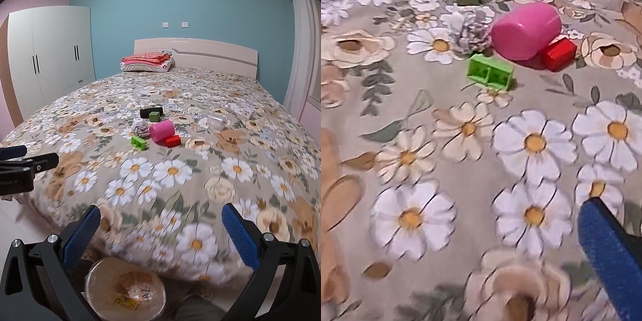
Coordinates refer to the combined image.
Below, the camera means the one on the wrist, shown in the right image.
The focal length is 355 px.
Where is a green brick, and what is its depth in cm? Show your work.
Pixel: (490, 74)
Opposite edges: (468, 66), (511, 77)
Size in the image = sqrt((511 - 468)^2 + (77 - 66)^2) = 44 px
True size ≈ 4.4 cm
Depth = focal length * true size / size in the image = 355 * 4.4 / 44 = 35.5 cm
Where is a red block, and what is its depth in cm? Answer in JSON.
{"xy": [559, 53], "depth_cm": 36.4}
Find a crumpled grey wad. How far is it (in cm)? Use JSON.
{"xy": [471, 33], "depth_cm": 37.0}
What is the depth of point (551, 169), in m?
0.27
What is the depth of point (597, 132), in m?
0.29
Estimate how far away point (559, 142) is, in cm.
28.8
